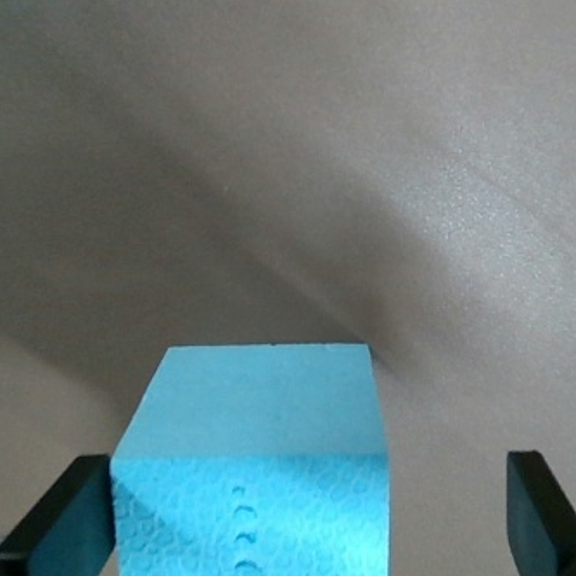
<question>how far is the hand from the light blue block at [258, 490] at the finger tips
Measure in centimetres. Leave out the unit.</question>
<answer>3.0</answer>
